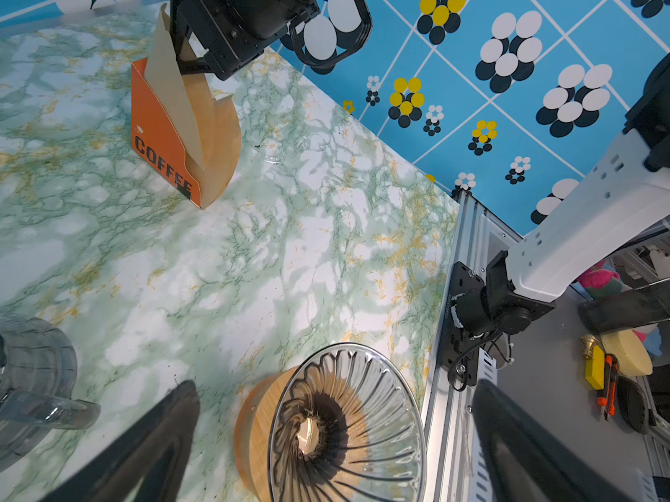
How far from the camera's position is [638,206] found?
0.235m

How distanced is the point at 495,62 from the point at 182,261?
599 millimetres

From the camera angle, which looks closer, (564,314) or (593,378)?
(593,378)

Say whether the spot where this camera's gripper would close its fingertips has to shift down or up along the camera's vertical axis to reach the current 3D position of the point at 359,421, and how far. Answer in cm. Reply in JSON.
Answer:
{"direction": "down", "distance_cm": 8.6}

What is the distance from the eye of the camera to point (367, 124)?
664 mm

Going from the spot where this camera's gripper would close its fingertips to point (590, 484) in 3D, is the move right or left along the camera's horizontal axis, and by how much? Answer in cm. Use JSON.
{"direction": "right", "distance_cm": 5.3}

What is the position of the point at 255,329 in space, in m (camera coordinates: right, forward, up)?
(-0.094, 0.339, -0.086)

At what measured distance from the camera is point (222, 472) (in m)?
0.276

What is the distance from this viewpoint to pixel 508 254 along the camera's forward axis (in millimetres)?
398

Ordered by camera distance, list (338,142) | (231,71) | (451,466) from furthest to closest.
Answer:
(338,142) → (451,466) → (231,71)

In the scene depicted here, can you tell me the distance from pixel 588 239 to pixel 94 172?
544mm

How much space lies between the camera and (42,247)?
0.912ft

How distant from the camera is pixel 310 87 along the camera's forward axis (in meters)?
0.581

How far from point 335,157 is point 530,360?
500 millimetres

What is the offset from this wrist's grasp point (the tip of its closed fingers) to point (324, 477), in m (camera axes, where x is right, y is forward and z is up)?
(-0.007, 0.125, -0.114)

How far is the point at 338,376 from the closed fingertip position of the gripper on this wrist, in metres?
0.136

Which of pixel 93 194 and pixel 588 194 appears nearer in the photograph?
pixel 588 194

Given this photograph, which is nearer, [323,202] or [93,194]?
[93,194]

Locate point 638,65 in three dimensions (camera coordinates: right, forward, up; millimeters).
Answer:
(478, 425, 274)

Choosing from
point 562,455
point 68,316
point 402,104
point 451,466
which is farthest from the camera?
point 402,104

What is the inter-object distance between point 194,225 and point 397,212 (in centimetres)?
35.5

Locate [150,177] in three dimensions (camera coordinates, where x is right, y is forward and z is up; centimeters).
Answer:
(-23.7, 35.4, 8.9)

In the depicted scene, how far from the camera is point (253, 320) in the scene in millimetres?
342

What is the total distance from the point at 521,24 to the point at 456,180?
29.7 centimetres

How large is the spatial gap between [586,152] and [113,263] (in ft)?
2.554

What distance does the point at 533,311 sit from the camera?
0.388 metres

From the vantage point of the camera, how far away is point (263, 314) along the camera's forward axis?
349 mm
